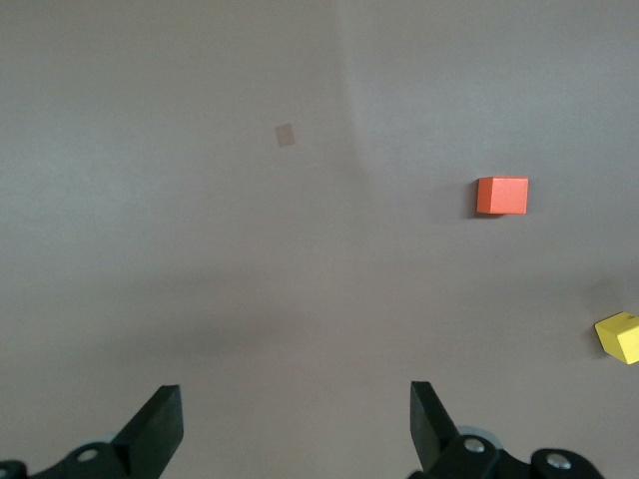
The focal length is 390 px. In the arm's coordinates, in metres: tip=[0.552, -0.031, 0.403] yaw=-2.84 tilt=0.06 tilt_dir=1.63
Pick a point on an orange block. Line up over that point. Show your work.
Orange block: pixel (502, 195)
Where the gripper would land: (319, 247)
Offset right in the picture: about 0.246 m
Offset up in the picture: about 0.073 m
Picture right, in the arm's axes = (cos(yaw), sin(yaw)) = (cos(-2.84), sin(-2.84)) = (-0.955, -0.297)
Picture up, in the arm's axes = (-sin(yaw), cos(yaw)) = (0.297, -0.955)
Move = offset right * picture right + offset up * picture up = 0.246 * (-0.955, -0.297) + 0.073 * (0.297, -0.955) = (-0.213, -0.143) m
Target = tip + move = (0.552, -0.031) + (-0.213, -0.143) = (0.339, -0.174) m
Length of the move = sqrt((-0.213)^2 + (-0.143)^2) = 0.257 m
Lined up already (within 0.02 m)? 0.257 >= 0.02, so no
